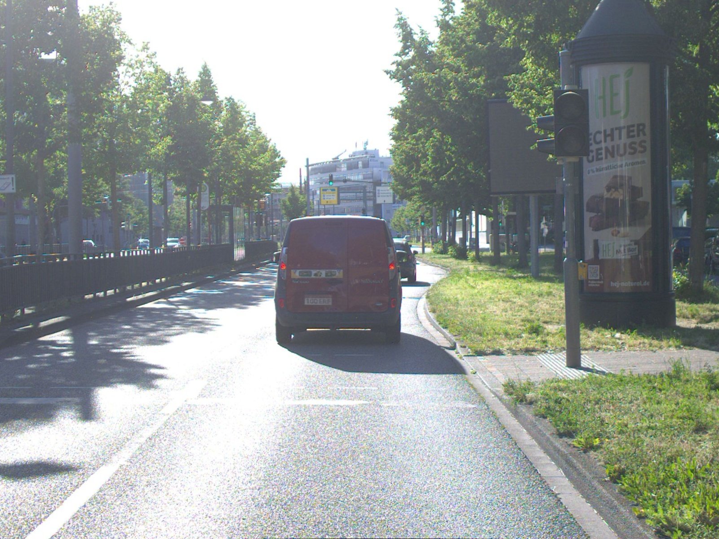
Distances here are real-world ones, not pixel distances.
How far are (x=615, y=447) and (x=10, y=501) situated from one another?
4.05m

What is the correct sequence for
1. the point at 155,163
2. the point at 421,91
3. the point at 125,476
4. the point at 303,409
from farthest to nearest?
1. the point at 421,91
2. the point at 155,163
3. the point at 303,409
4. the point at 125,476

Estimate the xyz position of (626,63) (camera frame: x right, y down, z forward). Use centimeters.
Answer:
(395, -303, 2276)

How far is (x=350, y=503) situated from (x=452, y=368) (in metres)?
9.41

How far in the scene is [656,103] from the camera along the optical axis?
22829 millimetres

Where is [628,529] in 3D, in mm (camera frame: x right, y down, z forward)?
(1404, 1351, 8030)

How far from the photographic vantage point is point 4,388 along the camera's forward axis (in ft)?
52.7

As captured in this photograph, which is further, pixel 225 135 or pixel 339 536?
pixel 225 135

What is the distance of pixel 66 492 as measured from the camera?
9.54 metres

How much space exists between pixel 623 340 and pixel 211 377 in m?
6.60

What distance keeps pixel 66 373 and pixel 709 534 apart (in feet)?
38.8

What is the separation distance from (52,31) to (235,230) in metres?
41.2

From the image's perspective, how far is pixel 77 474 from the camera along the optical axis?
10320 millimetres

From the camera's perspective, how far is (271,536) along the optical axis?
26.8 feet

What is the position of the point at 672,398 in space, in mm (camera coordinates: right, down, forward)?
(2697, 1102, 13271)

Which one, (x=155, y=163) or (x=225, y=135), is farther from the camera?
(x=225, y=135)

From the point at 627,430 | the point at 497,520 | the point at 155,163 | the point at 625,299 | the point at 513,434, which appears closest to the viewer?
the point at 497,520

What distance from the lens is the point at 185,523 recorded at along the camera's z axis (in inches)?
341

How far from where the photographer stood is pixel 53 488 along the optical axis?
32.0 feet

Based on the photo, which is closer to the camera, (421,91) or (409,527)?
(409,527)

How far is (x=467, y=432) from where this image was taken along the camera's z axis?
41.2 feet

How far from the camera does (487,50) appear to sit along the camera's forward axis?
152 feet

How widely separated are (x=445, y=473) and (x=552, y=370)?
761 cm
